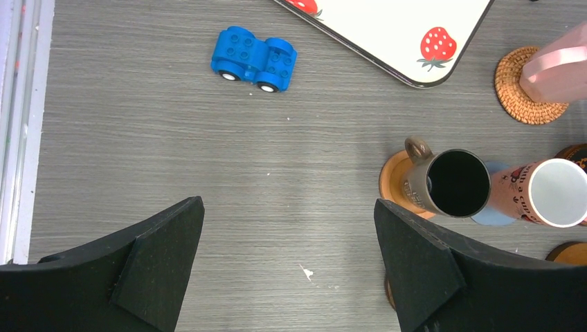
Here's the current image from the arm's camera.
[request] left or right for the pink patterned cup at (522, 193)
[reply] right
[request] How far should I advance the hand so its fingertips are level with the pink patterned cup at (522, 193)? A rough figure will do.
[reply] 9 centimetres
